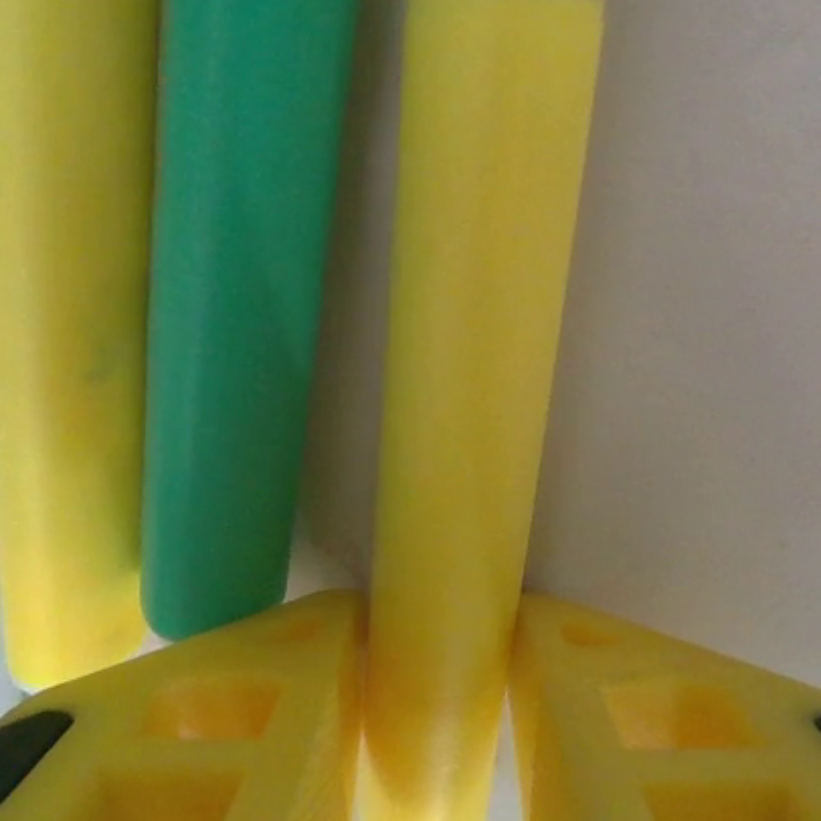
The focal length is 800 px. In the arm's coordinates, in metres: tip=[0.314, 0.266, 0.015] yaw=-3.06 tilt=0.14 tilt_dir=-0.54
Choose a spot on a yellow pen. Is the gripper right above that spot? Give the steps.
Yellow pen: pixel (484, 261)
Going straight down, the gripper lands at: (440, 627)
Error right in the image ≈ 0.005 m
Error up in the image ≈ 0.049 m
Image right, in the arm's axes = (cos(yaw), sin(yaw)) = (cos(-3.06), sin(-3.06)) = (-0.997, -0.082)
Image up, in the arm's axes = (-sin(yaw), cos(yaw)) = (0.082, -0.997)
Move = error right × image right + error up × image up = 0.005 × (-0.997, -0.082) + 0.049 × (0.082, -0.997) = (-0.001, -0.049) m
Goal = tip + move = (0.314, 0.266) + (-0.001, -0.049) = (0.313, 0.217) m
Length of the move = √((-0.001)² + (-0.049)²) = 0.049 m
Lined up (within 0.02 m)? 0.049 ≥ 0.02, so no
